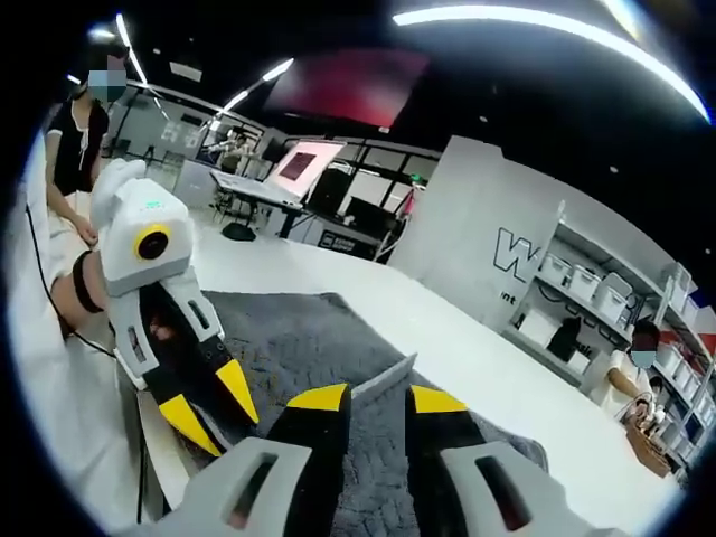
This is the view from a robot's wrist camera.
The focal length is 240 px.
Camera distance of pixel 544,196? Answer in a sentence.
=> Pixel 544,196 has a depth from the camera of 219.9 centimeters.
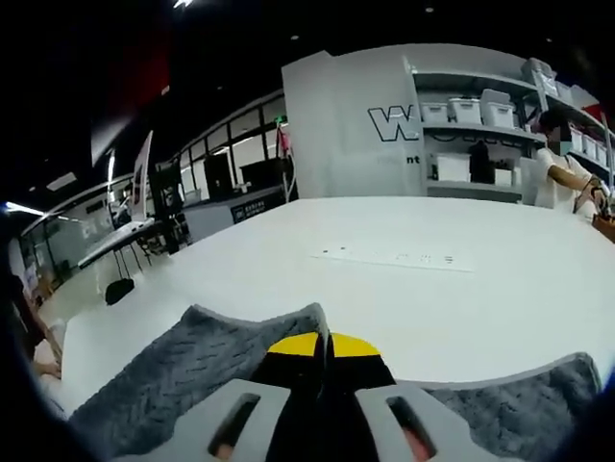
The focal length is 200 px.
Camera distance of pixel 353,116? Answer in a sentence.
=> Pixel 353,116 has a depth from the camera of 224.7 centimeters.
